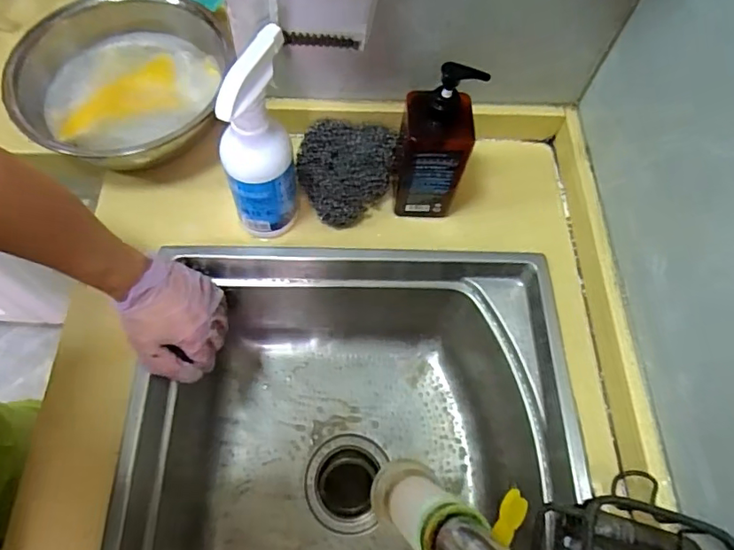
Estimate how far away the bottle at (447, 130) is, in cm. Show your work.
Opposite edges: (454, 61), (417, 216)
True span ≈ 16.2 cm
Apparent span = √((454 - 417)² + (216 - 61)²) = 159 px
Focal length ≈ 540 px
Depth = focal length · true span / apparent span = 540 · 16.2 / 159 = 55.0 cm
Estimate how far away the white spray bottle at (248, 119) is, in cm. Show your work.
Opposite edges: (257, 32), (275, 237)
True span ≈ 19.8 cm
Apparent span = √((275 - 257)² + (237 - 32)²) = 206 px
Depth = focal length · true span / apparent span = 540 · 19.8 / 206 = 51.9 cm
